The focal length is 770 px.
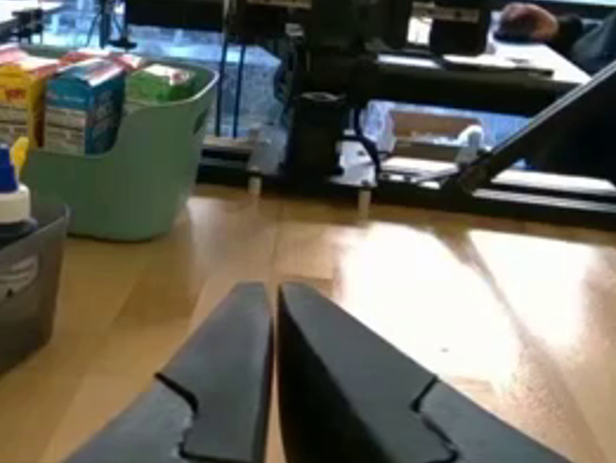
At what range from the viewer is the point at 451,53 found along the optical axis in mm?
588

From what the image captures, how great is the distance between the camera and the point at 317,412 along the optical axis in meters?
0.081

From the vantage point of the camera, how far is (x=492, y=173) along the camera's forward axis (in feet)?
2.542

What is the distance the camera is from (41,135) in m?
0.582

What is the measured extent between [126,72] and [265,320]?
0.557 metres

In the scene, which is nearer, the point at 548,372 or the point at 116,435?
the point at 116,435

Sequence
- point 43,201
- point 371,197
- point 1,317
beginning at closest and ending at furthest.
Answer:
1. point 1,317
2. point 43,201
3. point 371,197

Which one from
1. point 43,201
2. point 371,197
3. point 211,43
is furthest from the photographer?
point 211,43

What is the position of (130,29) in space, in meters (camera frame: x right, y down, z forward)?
(-0.296, -0.337, 1.231)

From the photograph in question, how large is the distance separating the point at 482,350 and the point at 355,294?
0.099 metres

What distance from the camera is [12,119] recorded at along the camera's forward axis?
571 millimetres

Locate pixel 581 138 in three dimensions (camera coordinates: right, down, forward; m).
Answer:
(0.295, -0.104, 0.881)

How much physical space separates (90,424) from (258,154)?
0.442m

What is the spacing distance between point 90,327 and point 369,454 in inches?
17.22

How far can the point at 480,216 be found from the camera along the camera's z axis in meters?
0.771

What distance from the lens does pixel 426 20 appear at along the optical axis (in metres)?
0.623

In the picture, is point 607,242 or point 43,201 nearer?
point 43,201

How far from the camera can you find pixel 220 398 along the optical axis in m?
0.071

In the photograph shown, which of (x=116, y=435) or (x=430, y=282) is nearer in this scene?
(x=116, y=435)

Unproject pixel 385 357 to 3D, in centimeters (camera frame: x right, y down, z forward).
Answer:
(0.8, 1.3, 8.3)

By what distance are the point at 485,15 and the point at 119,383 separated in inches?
14.73

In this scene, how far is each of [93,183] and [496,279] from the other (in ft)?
1.069

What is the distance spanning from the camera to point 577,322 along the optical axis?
0.580 metres
